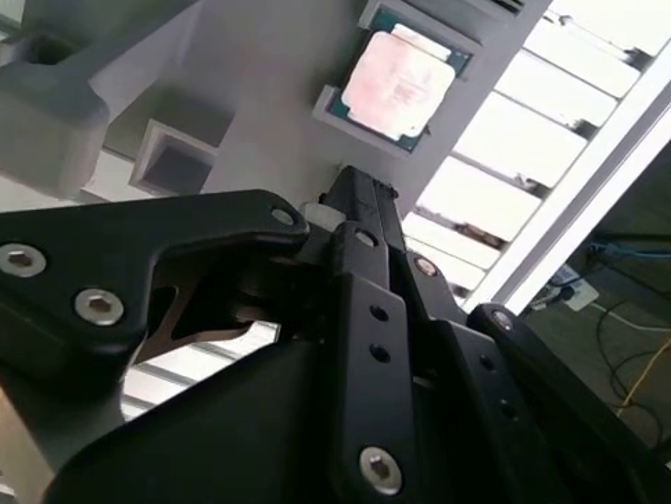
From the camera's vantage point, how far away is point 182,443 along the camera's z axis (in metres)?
0.063

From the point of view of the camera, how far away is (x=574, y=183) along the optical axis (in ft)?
0.989

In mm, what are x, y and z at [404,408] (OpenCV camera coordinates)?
(9, 21, 75)

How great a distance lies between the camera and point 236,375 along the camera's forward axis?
3.02 inches

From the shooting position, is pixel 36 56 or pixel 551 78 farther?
pixel 551 78

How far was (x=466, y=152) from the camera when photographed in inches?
11.49

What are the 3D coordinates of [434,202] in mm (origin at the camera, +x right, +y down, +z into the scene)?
(56, -28, 310)

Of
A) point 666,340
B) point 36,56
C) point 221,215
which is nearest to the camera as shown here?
point 221,215

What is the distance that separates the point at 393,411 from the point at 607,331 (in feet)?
5.101

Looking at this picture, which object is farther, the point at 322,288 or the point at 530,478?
the point at 322,288

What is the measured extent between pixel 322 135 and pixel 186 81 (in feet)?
0.240

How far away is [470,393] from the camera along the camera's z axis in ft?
0.281

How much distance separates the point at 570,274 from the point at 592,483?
130.1cm

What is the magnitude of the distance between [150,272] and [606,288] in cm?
141.5

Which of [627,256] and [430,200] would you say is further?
[627,256]

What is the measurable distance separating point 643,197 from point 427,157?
111.2 centimetres

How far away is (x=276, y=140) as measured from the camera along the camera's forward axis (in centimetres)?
28.5

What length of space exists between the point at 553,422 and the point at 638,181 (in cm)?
125.9

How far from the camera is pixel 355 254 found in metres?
0.115

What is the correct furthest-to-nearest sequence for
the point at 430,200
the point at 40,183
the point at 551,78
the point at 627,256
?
the point at 627,256
the point at 430,200
the point at 551,78
the point at 40,183

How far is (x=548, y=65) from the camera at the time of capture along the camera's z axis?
0.875 ft

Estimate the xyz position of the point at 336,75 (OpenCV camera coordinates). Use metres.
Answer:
(0.000, -0.086, 0.265)

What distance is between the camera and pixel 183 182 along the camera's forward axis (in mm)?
272
